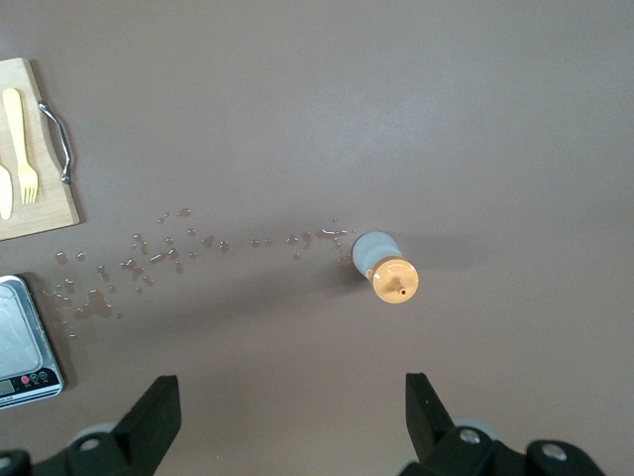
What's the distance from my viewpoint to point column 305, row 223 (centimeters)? 58.8
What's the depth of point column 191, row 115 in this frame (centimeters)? 55.9
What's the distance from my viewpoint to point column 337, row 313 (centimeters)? 61.3
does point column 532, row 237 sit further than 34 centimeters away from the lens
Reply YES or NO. YES
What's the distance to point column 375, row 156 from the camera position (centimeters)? 57.3
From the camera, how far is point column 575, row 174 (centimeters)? 58.1
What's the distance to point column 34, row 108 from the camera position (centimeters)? 53.8
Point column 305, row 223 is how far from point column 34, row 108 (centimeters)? 41.9
